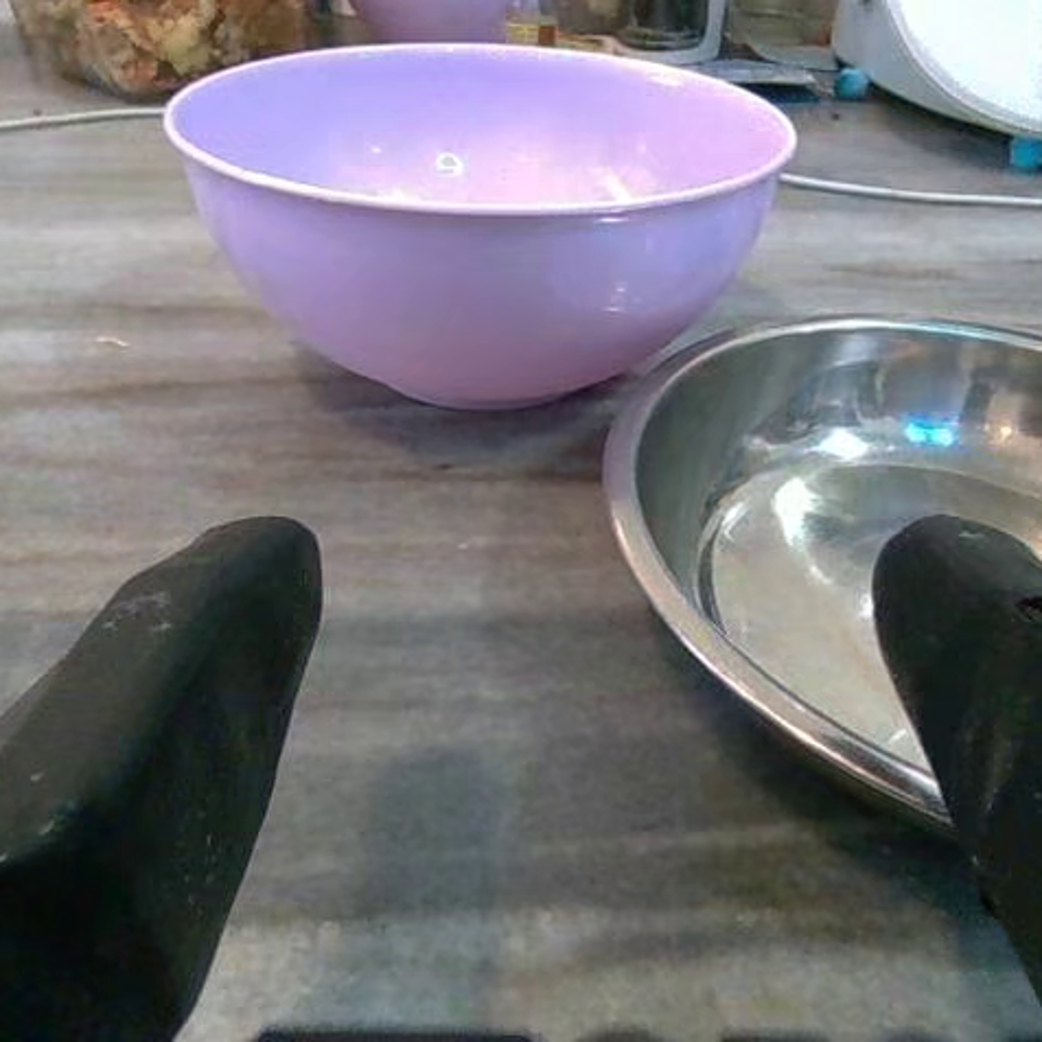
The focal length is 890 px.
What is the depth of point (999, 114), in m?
0.397
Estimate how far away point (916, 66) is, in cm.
40.9
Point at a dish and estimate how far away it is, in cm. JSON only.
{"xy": [824, 583], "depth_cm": 17.7}
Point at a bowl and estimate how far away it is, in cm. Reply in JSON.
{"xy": [480, 213], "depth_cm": 15.2}
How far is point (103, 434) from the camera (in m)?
0.201
